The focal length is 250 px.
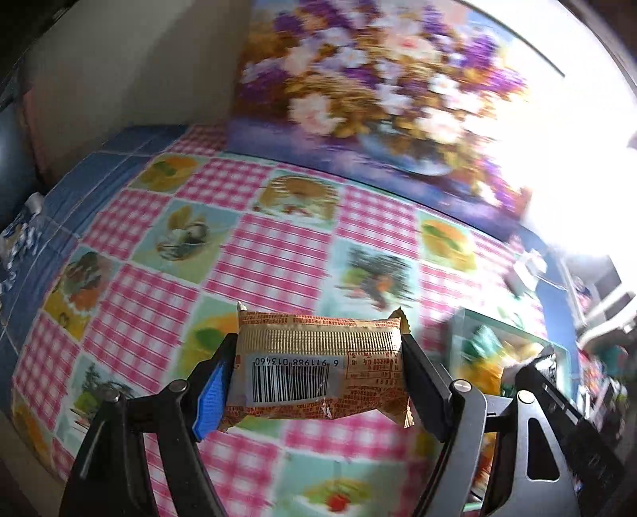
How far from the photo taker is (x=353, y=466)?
0.17 meters

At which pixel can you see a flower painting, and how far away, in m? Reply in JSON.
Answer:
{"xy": [378, 88], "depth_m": 0.280}

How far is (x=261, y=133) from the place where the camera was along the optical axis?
0.36 meters

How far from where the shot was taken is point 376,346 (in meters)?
0.10

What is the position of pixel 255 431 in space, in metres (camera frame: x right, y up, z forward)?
(-0.053, -0.136, 0.173)

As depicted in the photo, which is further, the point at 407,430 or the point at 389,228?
the point at 389,228

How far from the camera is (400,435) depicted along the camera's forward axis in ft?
0.61

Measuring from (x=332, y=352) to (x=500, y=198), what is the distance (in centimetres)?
44.4

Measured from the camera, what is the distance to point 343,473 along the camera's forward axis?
16.1 cm

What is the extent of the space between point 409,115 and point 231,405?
40.5cm

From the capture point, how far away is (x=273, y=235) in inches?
11.55

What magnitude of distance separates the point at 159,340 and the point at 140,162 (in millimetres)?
372

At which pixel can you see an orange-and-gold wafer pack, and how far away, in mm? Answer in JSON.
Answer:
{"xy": [321, 366], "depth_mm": 90}

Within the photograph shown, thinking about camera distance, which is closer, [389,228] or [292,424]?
[292,424]

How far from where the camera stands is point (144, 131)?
423 mm

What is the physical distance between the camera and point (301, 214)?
32.0 centimetres

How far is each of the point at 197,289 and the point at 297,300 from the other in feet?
0.36

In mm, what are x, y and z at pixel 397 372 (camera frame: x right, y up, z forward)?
(33, -42, 92)

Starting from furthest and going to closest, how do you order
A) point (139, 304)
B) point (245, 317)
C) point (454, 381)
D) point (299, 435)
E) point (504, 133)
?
point (504, 133) > point (139, 304) > point (299, 435) > point (245, 317) > point (454, 381)
